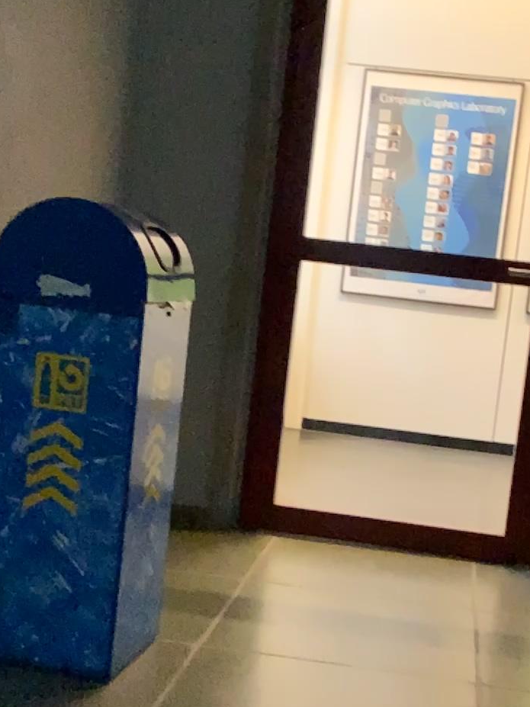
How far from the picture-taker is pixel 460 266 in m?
4.38

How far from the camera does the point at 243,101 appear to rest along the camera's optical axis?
14.4 feet

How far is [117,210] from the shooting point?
4273mm

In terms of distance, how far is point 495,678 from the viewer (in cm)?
305

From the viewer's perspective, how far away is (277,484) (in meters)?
4.48

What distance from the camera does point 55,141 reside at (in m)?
3.61

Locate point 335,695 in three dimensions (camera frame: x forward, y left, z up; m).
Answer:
(2.84, -0.16, -0.80)

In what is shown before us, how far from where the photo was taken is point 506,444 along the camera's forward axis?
437cm

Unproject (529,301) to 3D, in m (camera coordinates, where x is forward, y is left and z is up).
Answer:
(4.30, -0.95, 0.19)

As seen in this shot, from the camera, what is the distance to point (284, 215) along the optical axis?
4380mm

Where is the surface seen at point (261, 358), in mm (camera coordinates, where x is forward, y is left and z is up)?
(4398, 14, -18)

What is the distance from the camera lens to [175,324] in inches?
110
